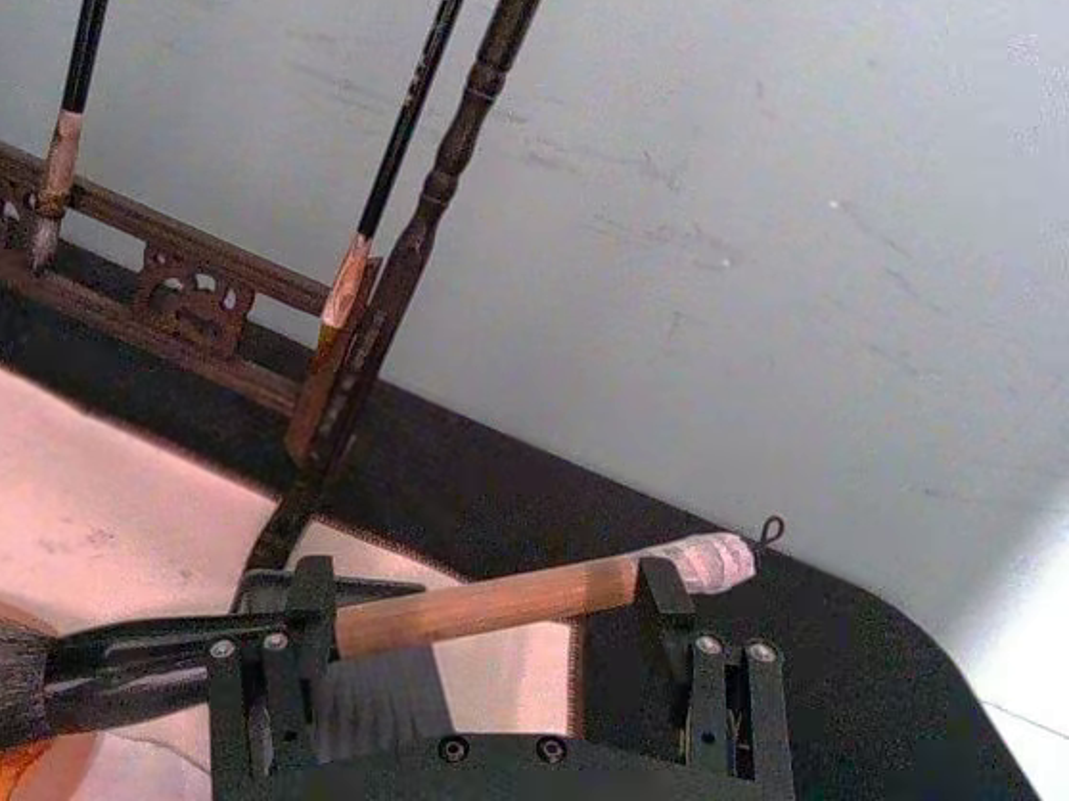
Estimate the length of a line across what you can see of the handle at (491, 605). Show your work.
Physical size ≈ 1.3 cm
Edges: (487, 581), (496, 630)
Apparent size = √((496 − 487)² + (630 − 581)²) = 50 px
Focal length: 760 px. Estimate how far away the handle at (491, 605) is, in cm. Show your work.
Distance from the camera = focal length × physical size / apparent size = 760 × 1.3 / 50 = 19.8 cm
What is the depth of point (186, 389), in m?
0.38
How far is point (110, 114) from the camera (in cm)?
46.0
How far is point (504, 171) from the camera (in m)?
0.43
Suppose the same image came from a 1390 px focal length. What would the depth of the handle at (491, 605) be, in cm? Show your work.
Distance from the camera = focal length × physical size / apparent size = 1390 × 1.3 / 50 = 36.1 cm
